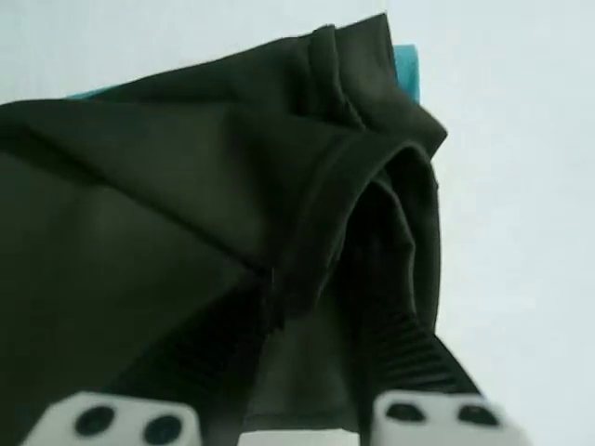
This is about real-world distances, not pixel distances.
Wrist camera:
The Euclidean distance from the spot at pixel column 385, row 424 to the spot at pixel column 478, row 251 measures 168 mm.
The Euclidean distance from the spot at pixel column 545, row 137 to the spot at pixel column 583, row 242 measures 59 mm.
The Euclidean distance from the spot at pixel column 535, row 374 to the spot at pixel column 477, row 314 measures 42 mm.
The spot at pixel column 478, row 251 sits 220 mm from the camera.
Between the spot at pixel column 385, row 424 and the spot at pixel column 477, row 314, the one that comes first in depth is the spot at pixel column 385, row 424.
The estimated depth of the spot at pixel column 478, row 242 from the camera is 220 mm.
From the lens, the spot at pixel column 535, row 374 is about 215 mm away.
